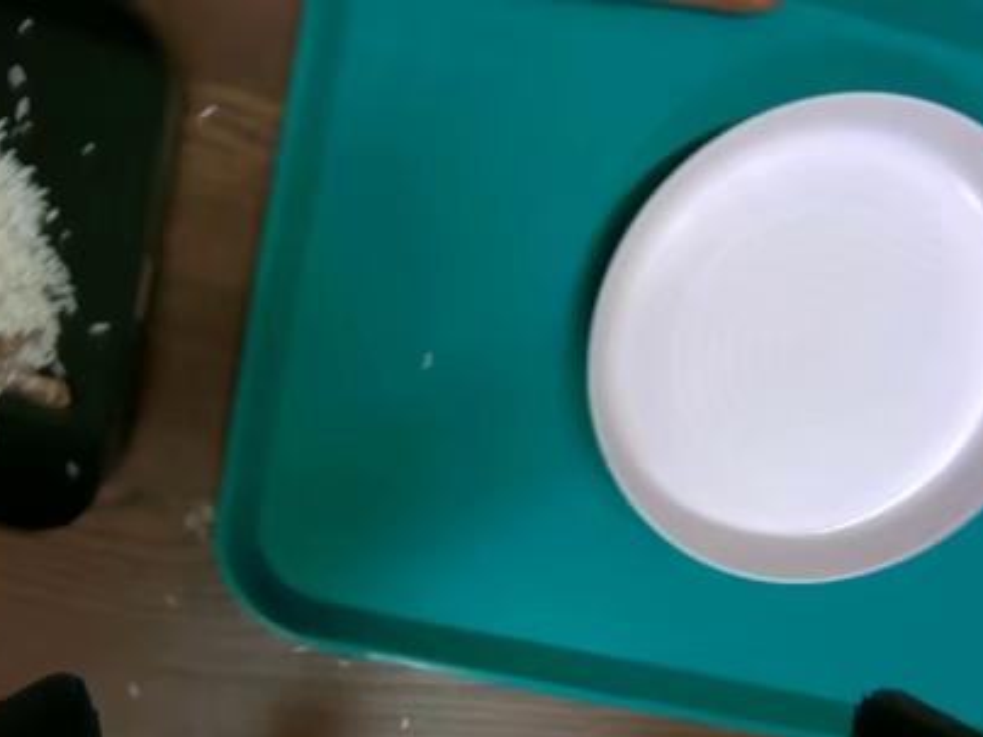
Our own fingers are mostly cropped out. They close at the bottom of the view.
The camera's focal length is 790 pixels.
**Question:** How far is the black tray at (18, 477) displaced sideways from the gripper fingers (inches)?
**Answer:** 7.3 in to the left.

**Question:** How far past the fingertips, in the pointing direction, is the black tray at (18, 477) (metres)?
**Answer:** 0.207 m.

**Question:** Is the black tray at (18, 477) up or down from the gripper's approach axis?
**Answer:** Down.

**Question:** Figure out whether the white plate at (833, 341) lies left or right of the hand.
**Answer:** Right.

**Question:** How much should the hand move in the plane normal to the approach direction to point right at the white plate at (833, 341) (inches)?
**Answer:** 5.7 in to the right, then 1.3 in down.

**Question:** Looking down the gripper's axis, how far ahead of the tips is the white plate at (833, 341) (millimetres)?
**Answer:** 233 mm.

